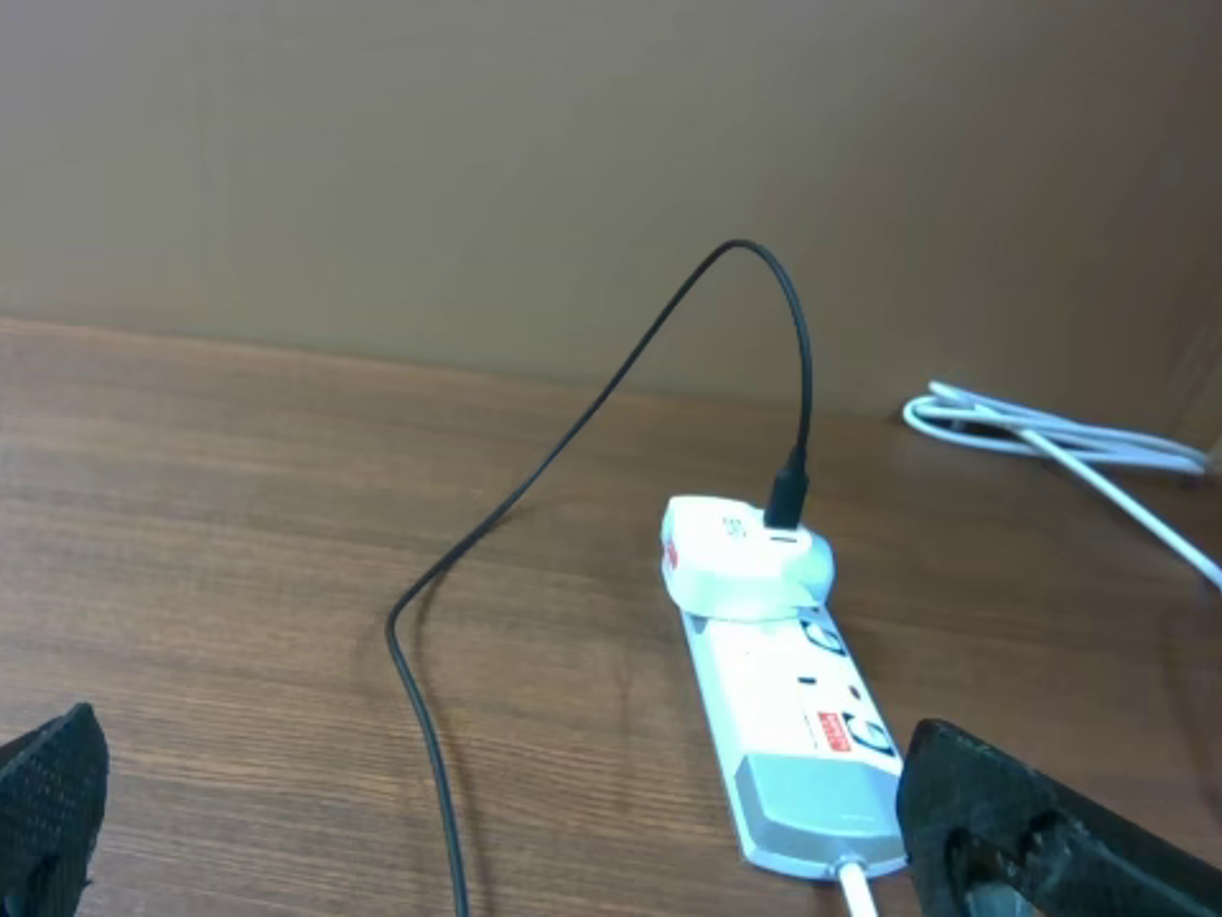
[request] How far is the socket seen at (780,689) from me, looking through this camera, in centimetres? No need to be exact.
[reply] Approx. 32 centimetres
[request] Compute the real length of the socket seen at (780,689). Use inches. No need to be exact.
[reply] Approx. 6 inches
